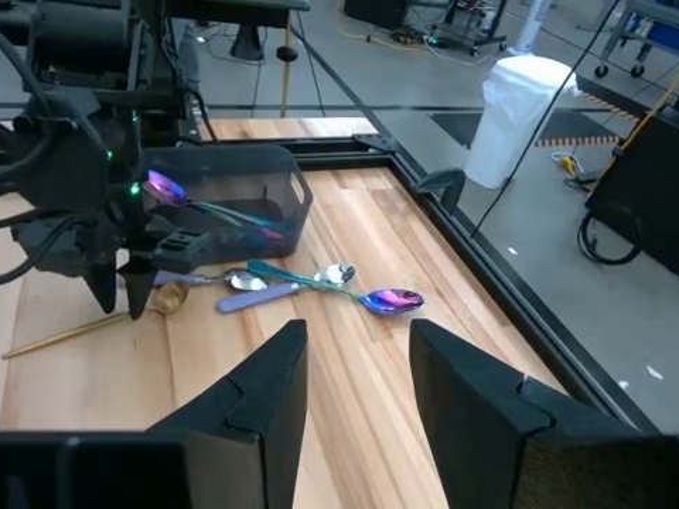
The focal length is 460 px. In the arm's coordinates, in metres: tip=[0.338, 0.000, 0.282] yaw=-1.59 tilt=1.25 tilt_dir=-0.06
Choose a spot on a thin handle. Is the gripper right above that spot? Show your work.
Thin handle: pixel (85, 330)
Spot straight below the gripper: below the picture
Offset right in the picture ≈ -0.205 m
Offset up in the picture ≈ 0.228 m
Picture right, in the arm's axes = (cos(yaw), sin(yaw)) = (cos(-1.59), sin(-1.59)) = (-0.019, -1.000)
Picture up, in the arm's axes = (-sin(yaw), cos(yaw)) = (1.000, -0.019)
Move = offset right × picture right + offset up × picture up = -0.205 × (-0.019, -1.000) + 0.228 × (1.000, -0.019) = (0.232, 0.201) m
Target = tip + move = (0.338, 0.000) + (0.232, 0.201) = (0.570, 0.201) m
Length of the move = √(0.232² + 0.201²) = 0.307 m
Lined up (within 0.02 m)? 0.307 ≥ 0.02, so no
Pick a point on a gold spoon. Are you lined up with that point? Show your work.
Gold spoon: pixel (167, 296)
Spot straight below the gripper: below the picture
Offset right in the picture ≈ -0.138 m
Offset up in the picture ≈ 0.275 m
Picture right, in the arm's axes = (cos(yaw), sin(yaw)) = (cos(-1.59), sin(-1.59)) = (-0.019, -1.000)
Picture up, in the arm's axes = (-sin(yaw), cos(yaw)) = (1.000, -0.019)
Move = offset right × picture right + offset up × picture up = -0.138 × (-0.019, -1.000) + 0.275 × (1.000, -0.019) = (0.278, 0.133) m
Target = tip + move = (0.338, 0.000) + (0.278, 0.133) = (0.616, 0.133) m
Length of the move = √(0.278² + 0.133²) = 0.308 m
Lined up (within 0.02 m)? 0.308 ≥ 0.02, so no
